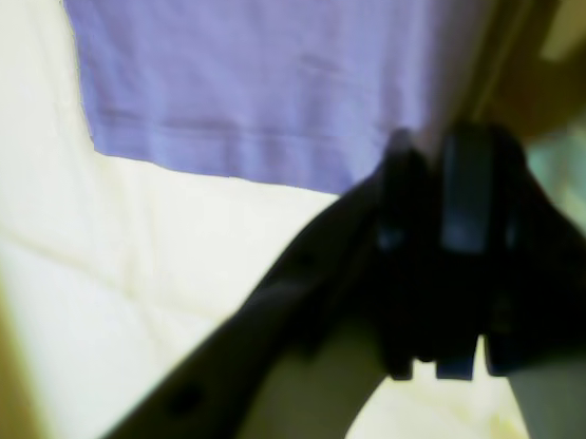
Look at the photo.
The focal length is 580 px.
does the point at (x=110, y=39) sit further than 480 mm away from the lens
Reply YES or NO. NO.
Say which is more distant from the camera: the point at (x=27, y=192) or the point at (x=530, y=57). The point at (x=27, y=192).
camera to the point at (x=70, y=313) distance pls 404 mm.
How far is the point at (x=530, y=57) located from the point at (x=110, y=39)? 188 mm.
